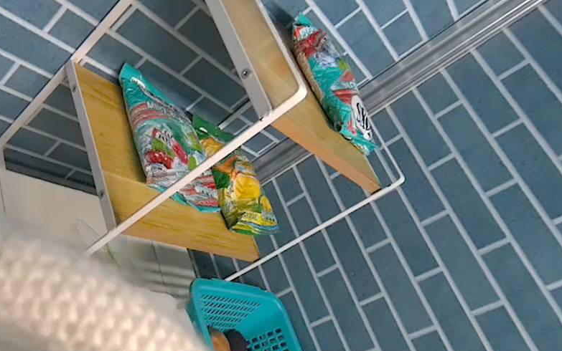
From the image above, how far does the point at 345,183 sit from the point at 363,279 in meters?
0.140

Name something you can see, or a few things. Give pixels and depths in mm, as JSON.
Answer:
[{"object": "shelf", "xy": [107, 136], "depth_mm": 488}]

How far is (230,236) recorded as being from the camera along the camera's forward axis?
63.0 cm

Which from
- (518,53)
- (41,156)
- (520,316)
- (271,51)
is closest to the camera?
(271,51)

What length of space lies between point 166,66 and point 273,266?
0.396m

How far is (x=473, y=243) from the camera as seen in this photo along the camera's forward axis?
2.450ft

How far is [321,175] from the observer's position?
0.848 meters

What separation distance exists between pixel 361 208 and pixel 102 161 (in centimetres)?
46.1

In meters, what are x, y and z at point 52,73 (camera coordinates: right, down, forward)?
(-0.258, -0.111, 0.513)

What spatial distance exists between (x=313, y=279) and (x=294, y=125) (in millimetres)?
445

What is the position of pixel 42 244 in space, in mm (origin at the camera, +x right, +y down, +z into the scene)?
(-34, 9, 63)

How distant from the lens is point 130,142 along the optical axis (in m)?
0.525

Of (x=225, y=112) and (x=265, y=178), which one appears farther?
(x=265, y=178)

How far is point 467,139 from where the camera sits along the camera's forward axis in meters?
0.778

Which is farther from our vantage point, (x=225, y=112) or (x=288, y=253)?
(x=288, y=253)

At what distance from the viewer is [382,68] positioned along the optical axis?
2.690 ft

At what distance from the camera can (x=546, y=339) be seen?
692 mm

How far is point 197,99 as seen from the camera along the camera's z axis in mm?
673
